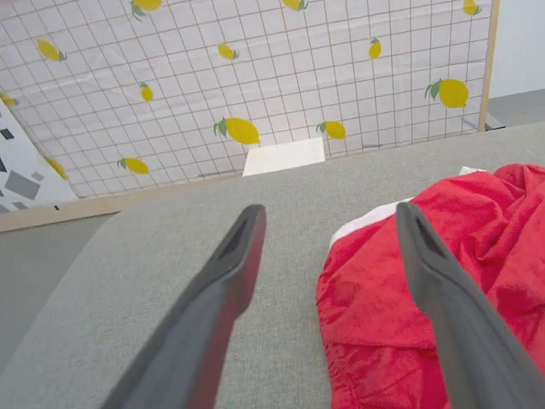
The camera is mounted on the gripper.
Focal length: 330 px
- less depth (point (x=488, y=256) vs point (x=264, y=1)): point (x=488, y=256)
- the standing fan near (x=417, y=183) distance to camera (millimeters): not found
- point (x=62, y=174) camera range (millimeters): 1053
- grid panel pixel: (x=292, y=60)
